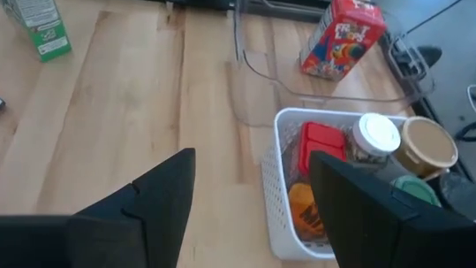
(1) Can you confirm whether the white-lidded jar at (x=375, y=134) is wider than 2.5 inches? Reply YES or NO.
Solution: NO
(2) Does the green lid need to be pushed right or left to be horizontally centred in the photo?
Solution: Left
(3) Which direction on screen, down or up, brings the green lid to the white-lidded jar?
Solution: Up
